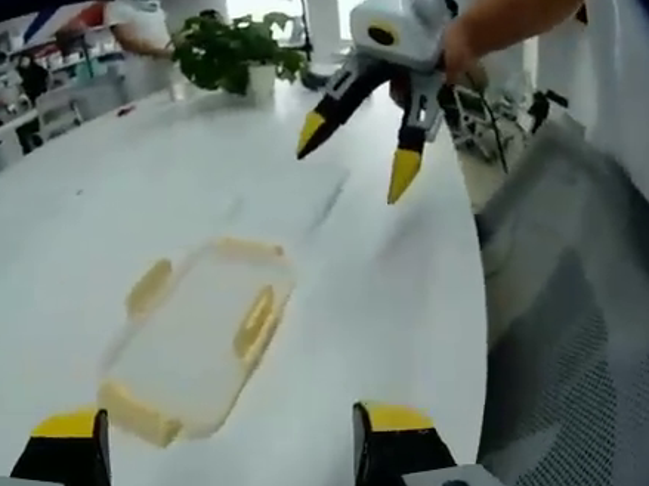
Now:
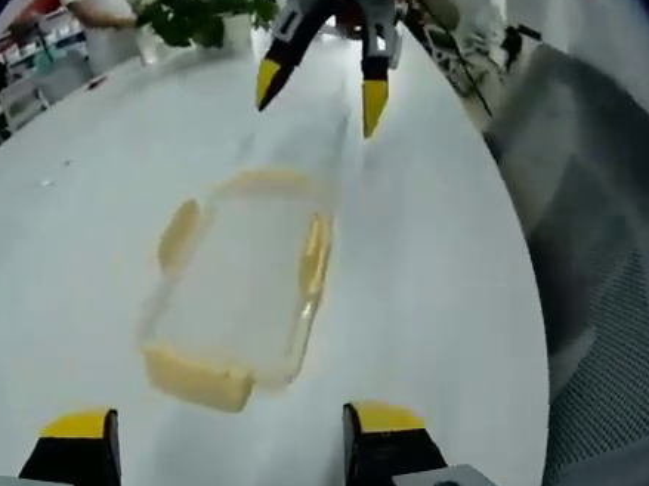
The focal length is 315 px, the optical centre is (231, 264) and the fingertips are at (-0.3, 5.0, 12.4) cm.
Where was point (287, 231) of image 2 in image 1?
[240, 299]
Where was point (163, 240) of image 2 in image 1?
[133, 290]
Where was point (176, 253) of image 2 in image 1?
[144, 303]
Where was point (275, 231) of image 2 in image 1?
[235, 297]
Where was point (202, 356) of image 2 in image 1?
[144, 396]
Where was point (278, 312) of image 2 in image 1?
[211, 372]
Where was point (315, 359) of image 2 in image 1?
[238, 417]
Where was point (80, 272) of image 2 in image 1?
[67, 299]
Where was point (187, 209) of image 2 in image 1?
[160, 267]
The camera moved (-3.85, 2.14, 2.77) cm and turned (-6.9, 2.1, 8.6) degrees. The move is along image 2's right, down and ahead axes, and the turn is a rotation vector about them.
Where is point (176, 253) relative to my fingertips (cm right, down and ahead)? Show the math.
Match in image 1: (144, 303)
Lens distortion: small
With the camera's turn undone = (144, 303) rotated by (6.9, -2.1, -8.6) degrees = (136, 279)
Disparity in x = 136 - 176 = -40 px
Pixels from centre = 136 - 231 = -95 px
Depth = (focal length * move right - pixels from centre * move ahead) / disparity = (315 * (-3.85) - (-95) * 2.77) / (-40) = (-1212.75 - (-263.15)) / (-40) = -949.6 / (-40) = 23.7 cm
Right of the camera = (x - centre x) * depth / focal length = (176 - 231) * 23.7 / 315 = -4.1 cm
Down from the camera = (y - centre y) * depth / focal length = (253 - 264) * 23.7 / 315 = -0.8 cm
From the fingertips = (right, down, depth) - fingertips = (-4.1, -0.8, 23.7) - (-0.3, 5.0, 12.4) = (-3.8, -5.8, 11.3) cm
Between the fingers? no
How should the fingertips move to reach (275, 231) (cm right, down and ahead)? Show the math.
Match in image 1: (235, 297)
Lens distortion: small
With the camera's turn undone = (235, 297) rotated by (6.9, -2.1, -8.6) degrees = (226, 259)
Disparity in x = 226 - 275 = -49 px
Pixels from centre = 226 - 231 = -5 px
Depth = (focal length * move right - pixels from centre * move ahead) / disparity = (315 * (-3.85) - (-5) * 2.77) / (-49) = (-1212.75 - (-13.85)) / (-49) = -1198.9 / (-49) = 24.5 cm
Right of the camera = (x - centre x) * depth / focal length = (275 - 231) * 24.5 / 315 = 3.4 cm
Down from the camera = (y - centre y) * depth / focal length = (231 - 264) * 24.5 / 315 = -2.6 cm
From the fingertips = (right, down, depth) - fingertips = (3.4, -2.6, 24.5) - (-0.3, 5.0, 12.4) = (3.7, -7.6, 12.1) cm
Between the fingers? no
